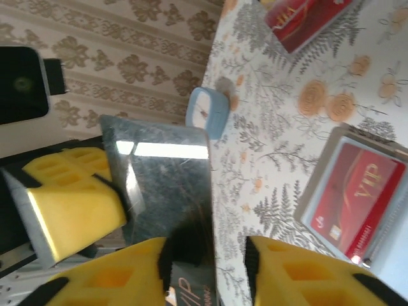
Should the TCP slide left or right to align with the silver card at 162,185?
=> Pretty sure it's left.
